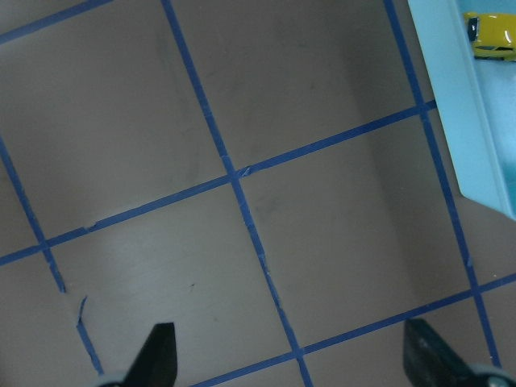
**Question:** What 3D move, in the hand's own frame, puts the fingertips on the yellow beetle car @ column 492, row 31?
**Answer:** 23.2 cm to the right, 20.1 cm up, 25.6 cm forward

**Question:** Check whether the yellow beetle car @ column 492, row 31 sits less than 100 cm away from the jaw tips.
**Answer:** yes

